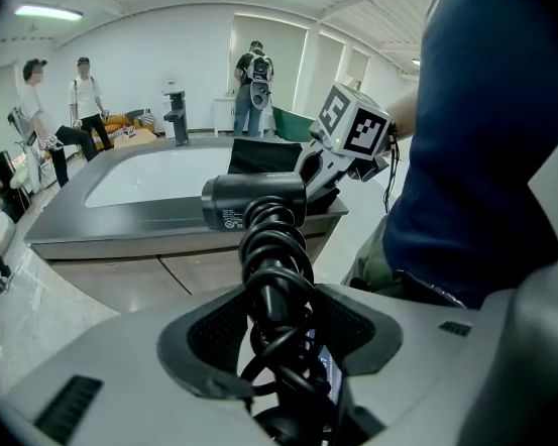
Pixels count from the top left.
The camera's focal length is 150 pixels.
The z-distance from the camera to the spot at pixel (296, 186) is 14.6 cm.
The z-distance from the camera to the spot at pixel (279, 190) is 14.7 cm.
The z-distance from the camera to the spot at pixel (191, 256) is 25.8 cm.
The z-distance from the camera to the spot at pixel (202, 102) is 239.6 cm.
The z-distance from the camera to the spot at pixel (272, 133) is 292.4 cm.
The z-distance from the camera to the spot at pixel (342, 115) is 15.0 cm.
